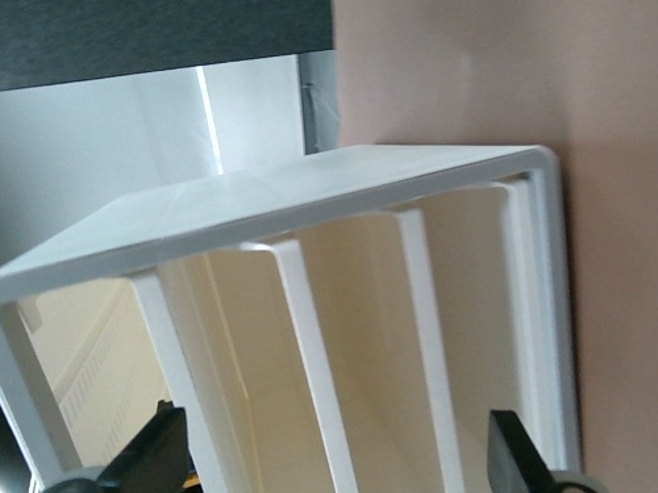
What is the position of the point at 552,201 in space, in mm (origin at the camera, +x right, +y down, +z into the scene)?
(125, -25, 276)

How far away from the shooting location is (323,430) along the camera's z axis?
10.55 inches

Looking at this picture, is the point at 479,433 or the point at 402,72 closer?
the point at 479,433

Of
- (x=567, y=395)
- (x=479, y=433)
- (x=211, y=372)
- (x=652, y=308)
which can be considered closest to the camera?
(x=652, y=308)

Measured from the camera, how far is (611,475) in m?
0.293

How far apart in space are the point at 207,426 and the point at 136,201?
0.243m

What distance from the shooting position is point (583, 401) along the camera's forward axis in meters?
0.306

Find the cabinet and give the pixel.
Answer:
(340,195)

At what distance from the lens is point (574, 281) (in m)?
0.289

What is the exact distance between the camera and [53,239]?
1.018 ft

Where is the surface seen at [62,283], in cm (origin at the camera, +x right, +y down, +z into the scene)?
(-11.5, 1.6, 22.9)

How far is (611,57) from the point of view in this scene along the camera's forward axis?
227 millimetres

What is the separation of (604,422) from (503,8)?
256 mm

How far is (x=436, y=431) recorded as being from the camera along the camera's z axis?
299mm

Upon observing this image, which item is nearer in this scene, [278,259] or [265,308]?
[278,259]

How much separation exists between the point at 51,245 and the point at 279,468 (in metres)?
0.306

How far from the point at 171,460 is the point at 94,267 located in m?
0.118

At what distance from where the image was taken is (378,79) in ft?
1.756
